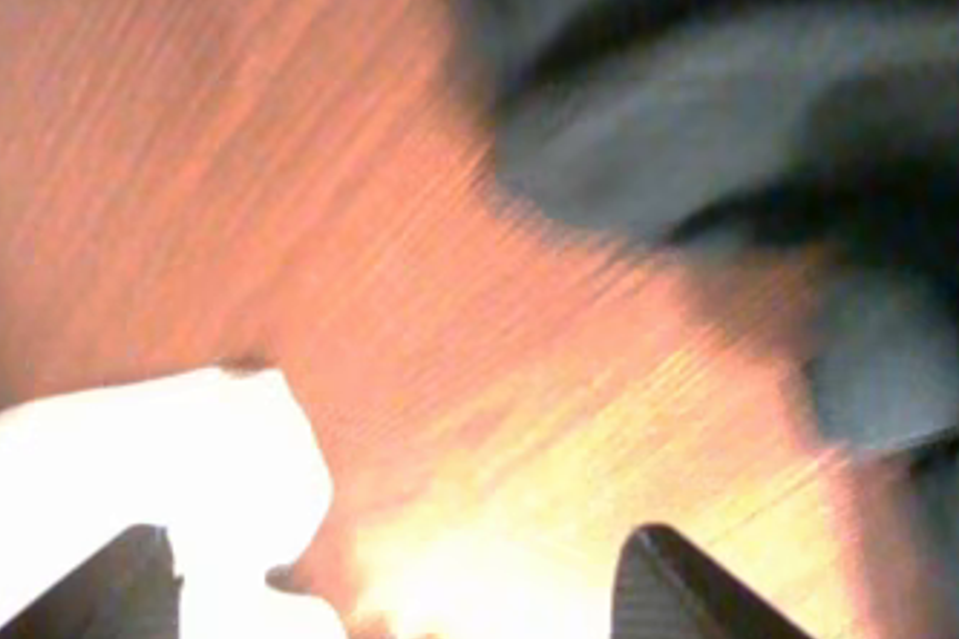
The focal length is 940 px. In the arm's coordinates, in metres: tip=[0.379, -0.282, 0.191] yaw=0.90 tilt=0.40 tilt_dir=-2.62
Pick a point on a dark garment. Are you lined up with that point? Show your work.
Dark garment: pixel (923, 59)
Spot straight below the gripper: (644, 172)
Offset right in the picture ≈ 0.066 m
Offset up in the picture ≈ 0.036 m
Picture right, in the arm's axes = (cos(yaw), sin(yaw)) = (cos(0.90), sin(0.90)) = (0.622, 0.783)
Picture up, in the arm's axes = (-sin(yaw), cos(yaw)) = (-0.783, 0.622)
Move = offset right · picture right + offset up · picture up = 0.066 · (0.622, 0.783) + 0.036 · (-0.783, 0.622) = (0.013, 0.074) m
New position = tip + move = (0.379, -0.282) + (0.013, 0.074) = (0.392, -0.208) m
Distance to move = √(0.013² + 0.074²) = 0.075 m
Lined up (within 0.02 m)? 0.075 ≥ 0.02, so no
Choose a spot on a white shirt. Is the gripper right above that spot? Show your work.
White shirt: pixel (61, 519)
Spot straight below the gripper: (644, 172)
Offset right in the picture ≈ -0.237 m
Offset up in the picture ≈ -0.181 m
Picture right, in the arm's axes = (cos(yaw), sin(yaw)) = (cos(0.90), sin(0.90)) = (0.622, 0.783)
Picture up, in the arm's axes = (-sin(yaw), cos(yaw)) = (-0.783, 0.622)
Move = offset right · picture right + offset up · picture up = -0.237 · (0.622, 0.783) + (-0.181) · (-0.783, 0.622) = (-0.006, -0.298) m
New position = tip + move = (0.379, -0.282) + (-0.006, -0.298) = (0.373, -0.580) m
Distance to move = √((-0.006)² + (-0.298)²) = 0.298 m
Lined up (within 0.02 m)? 0.298 ≥ 0.02, so no
